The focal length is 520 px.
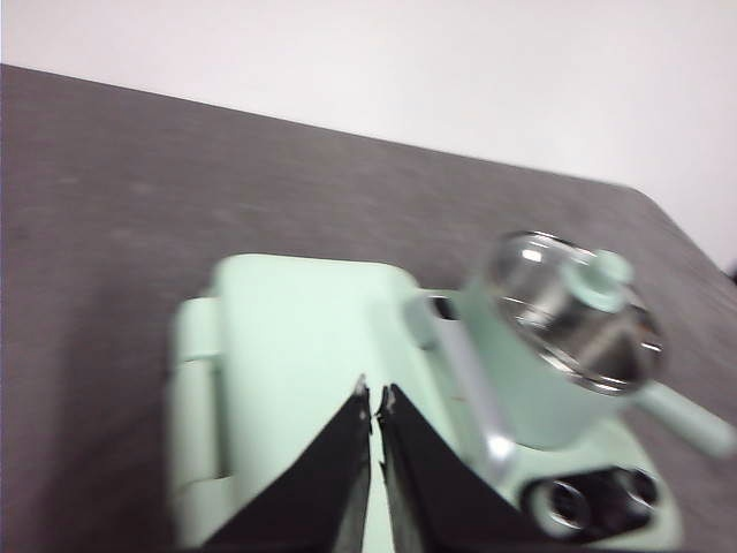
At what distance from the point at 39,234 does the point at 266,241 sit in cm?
19.5

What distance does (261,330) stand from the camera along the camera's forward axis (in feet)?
1.133

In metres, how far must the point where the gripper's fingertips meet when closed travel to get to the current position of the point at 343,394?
0.216

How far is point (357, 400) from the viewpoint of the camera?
110 mm

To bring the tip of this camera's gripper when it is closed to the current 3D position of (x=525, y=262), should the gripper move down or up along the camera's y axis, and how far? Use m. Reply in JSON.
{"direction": "up", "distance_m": 0.042}

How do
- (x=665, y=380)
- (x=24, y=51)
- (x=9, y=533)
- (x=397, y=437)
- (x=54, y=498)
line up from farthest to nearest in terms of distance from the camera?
(x=665, y=380) → (x=24, y=51) → (x=54, y=498) → (x=9, y=533) → (x=397, y=437)

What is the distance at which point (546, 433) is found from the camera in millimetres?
391

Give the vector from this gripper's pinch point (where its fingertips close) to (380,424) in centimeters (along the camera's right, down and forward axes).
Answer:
(0.1, 4.3, 13.3)

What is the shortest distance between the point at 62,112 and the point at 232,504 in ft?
1.587

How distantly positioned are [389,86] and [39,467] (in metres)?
0.611

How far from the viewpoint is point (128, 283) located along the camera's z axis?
43.5 cm

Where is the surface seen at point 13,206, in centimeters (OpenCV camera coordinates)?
(-30.9, -6.0, 44.5)

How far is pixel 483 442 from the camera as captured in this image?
1.011 ft

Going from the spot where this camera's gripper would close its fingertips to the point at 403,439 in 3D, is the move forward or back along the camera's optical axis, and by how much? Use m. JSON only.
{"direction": "back", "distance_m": 0.030}

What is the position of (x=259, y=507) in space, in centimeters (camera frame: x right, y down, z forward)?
(-1.7, 3.3, 7.5)

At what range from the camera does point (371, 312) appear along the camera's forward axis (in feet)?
1.298

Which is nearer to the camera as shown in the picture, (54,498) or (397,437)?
(397,437)

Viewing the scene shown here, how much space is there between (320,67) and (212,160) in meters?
0.200

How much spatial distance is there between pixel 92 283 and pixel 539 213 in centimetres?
64.7

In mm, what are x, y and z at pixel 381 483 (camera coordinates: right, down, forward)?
(3, 117, 298)

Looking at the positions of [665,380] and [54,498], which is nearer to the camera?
[54,498]

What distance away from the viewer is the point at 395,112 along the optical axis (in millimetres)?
773

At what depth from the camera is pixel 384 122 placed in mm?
779

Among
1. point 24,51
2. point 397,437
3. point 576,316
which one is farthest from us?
point 24,51

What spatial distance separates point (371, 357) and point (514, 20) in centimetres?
58.8

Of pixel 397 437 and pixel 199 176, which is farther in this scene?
pixel 199 176

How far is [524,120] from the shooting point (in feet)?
2.843
